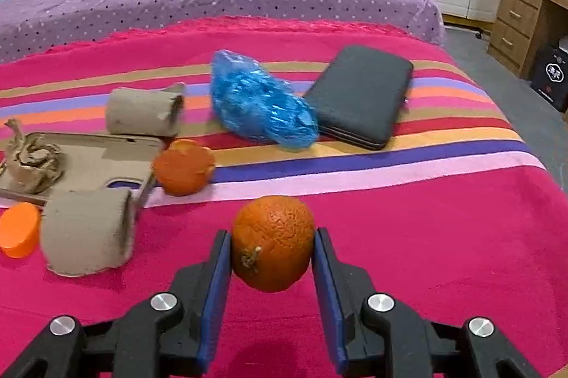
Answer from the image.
Input: From the camera's view, to catch the orange peel ball before it topples sideways into the orange lid, put the support on its left or right side?
Output: left
Input: If I push the orange lid from its left side, will it move away from the centre or toward the centre of the photo?
Output: toward the centre
Input: If the camera panned left, would the brown phone case at pixel [91, 165]'s distance from the centre of the view grow?
Output: no
Input: To push the brown phone case at pixel [91, 165] off the farther of the photo's left and right edges, which side of it do I poke, left or right?
Output: left
